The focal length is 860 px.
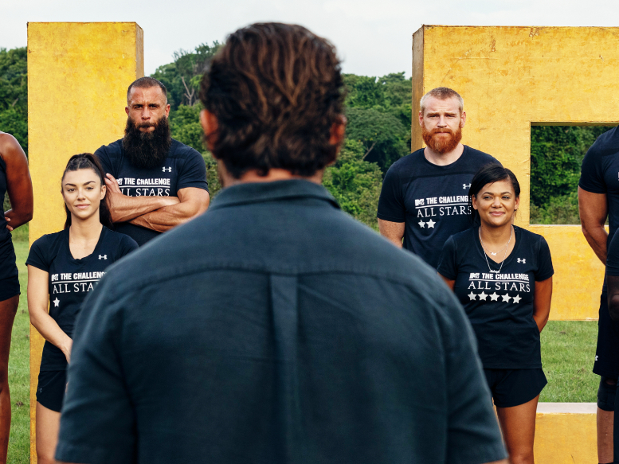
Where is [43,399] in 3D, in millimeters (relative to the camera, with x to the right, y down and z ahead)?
(-1326, 839, 4219)

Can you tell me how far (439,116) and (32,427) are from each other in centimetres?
334

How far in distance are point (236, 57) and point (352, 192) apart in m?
36.3

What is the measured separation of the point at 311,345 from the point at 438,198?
329cm

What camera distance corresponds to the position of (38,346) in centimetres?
551

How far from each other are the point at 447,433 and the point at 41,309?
3141 mm

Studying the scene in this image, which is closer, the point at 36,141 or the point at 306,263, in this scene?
the point at 306,263

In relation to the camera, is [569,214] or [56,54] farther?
[569,214]

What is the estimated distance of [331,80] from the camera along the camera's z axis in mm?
1550

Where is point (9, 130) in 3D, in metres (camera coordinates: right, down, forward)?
(-14.87, -5.02, 41.79)

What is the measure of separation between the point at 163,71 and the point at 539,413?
7495 cm

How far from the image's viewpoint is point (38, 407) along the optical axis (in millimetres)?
4298

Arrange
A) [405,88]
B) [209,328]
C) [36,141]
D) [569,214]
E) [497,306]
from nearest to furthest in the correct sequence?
[209,328], [497,306], [36,141], [569,214], [405,88]

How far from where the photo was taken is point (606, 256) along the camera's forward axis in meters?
4.58

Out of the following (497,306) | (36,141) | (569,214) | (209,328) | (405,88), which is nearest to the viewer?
(209,328)

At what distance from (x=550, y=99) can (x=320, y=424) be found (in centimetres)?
506

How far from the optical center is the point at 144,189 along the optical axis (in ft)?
15.7

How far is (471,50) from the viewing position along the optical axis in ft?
19.5

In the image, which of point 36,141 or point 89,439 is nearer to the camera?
point 89,439

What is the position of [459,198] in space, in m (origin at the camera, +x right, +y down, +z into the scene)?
(0.78, -0.18, 4.62)

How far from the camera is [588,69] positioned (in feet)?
19.8

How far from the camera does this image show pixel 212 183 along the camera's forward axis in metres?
36.6

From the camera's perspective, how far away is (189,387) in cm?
143
